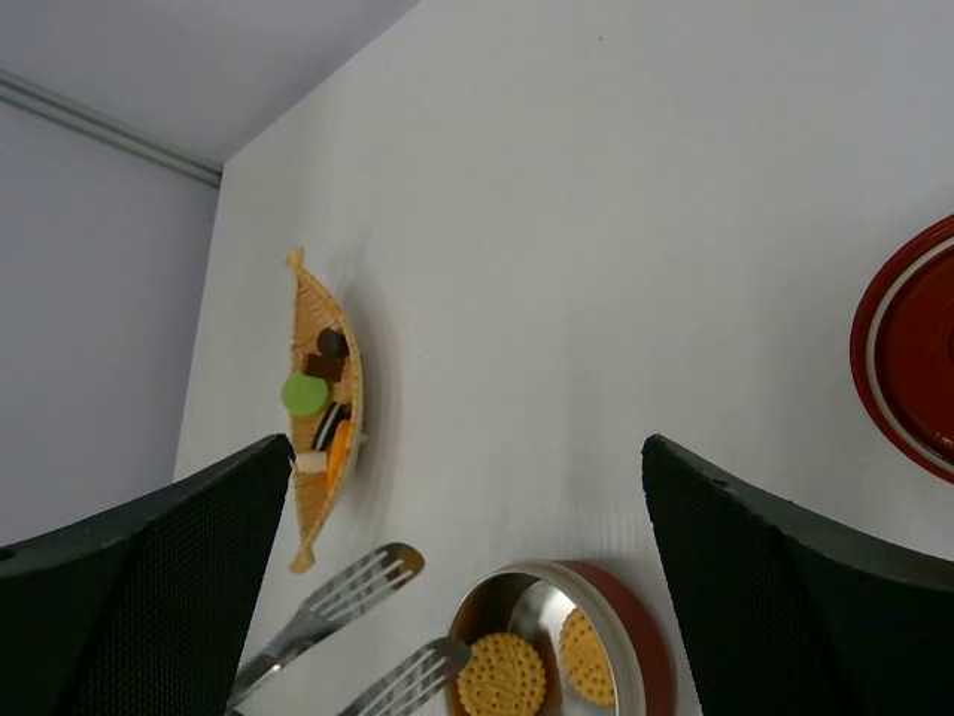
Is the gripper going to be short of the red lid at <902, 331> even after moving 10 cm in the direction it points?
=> no
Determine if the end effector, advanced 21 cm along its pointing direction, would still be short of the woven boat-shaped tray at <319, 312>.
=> yes
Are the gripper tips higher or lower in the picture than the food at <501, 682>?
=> higher
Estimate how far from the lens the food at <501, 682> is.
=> ~31.3 cm
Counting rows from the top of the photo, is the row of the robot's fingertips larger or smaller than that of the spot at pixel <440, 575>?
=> smaller
